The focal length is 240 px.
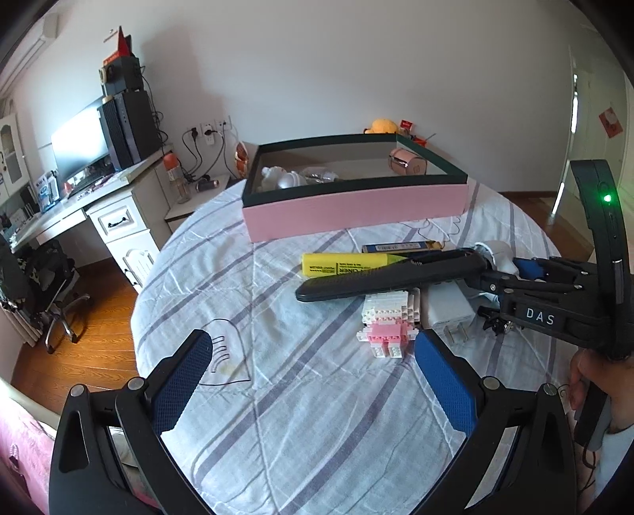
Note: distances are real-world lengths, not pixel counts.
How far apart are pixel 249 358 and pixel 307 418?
0.061m

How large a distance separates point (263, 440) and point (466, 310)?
16.6cm

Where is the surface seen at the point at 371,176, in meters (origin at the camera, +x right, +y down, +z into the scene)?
(0.102, -0.142, 0.386)

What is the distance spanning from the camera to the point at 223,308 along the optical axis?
20.2 centimetres

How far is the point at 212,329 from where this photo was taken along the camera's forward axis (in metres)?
0.186

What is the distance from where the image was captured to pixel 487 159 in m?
1.462

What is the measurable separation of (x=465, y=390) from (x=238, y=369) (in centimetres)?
14.6

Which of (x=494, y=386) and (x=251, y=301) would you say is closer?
(x=494, y=386)

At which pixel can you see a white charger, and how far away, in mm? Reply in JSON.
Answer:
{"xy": [445, 311], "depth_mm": 156}

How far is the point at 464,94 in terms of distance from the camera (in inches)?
44.42

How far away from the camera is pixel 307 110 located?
3.819ft

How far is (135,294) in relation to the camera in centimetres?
124.9

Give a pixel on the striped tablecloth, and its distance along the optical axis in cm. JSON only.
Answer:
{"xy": [317, 415], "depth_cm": 12.8}

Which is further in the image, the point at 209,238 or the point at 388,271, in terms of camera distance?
the point at 209,238

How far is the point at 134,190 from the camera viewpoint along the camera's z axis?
0.763m

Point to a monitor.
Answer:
[79, 143]

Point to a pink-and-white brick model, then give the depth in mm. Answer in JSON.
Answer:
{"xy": [390, 321], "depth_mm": 156}

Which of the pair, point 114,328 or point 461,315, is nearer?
point 461,315

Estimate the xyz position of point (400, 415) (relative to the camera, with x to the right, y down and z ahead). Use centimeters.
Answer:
(5.4, 9.5, 12.0)

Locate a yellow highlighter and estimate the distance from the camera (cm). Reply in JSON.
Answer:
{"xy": [344, 264], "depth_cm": 20.7}

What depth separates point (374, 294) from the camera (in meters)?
0.173

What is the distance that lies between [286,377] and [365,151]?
436 millimetres
